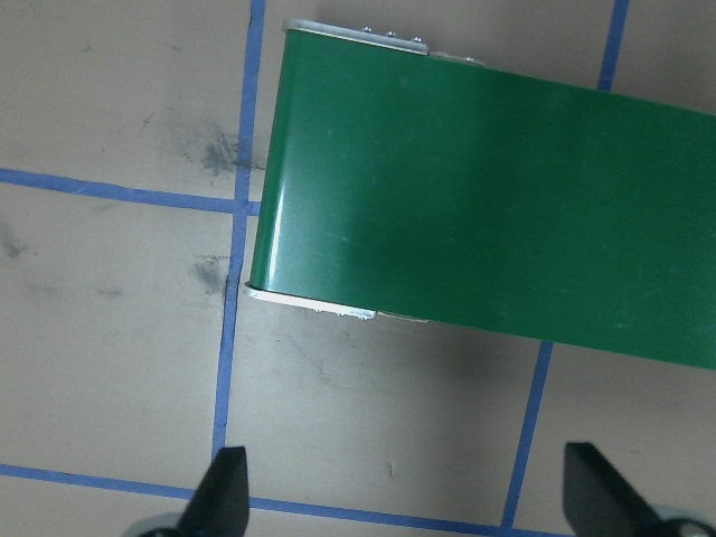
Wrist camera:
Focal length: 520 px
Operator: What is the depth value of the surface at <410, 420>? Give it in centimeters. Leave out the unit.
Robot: 40.8
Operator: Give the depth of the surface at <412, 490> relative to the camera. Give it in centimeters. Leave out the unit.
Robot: 42.0
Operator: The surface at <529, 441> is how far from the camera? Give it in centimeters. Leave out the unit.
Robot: 41.1
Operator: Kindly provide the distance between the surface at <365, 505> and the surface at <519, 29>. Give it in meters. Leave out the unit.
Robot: 0.378
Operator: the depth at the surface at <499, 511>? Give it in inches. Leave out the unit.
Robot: 16.7
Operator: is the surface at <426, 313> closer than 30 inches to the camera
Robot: Yes
